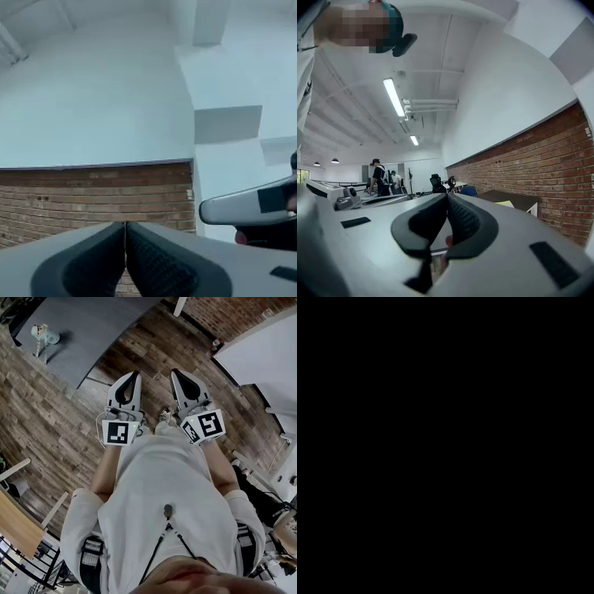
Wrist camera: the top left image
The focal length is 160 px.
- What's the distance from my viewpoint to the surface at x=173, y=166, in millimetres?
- 1219 mm
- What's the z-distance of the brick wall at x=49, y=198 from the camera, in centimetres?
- 114.7 cm
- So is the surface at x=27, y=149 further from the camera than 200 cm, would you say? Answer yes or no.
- No
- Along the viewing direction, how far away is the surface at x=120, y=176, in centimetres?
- 119.3 cm
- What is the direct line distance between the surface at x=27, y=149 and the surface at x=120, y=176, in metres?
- 0.833 m
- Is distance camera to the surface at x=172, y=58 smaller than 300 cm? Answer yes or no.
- Yes
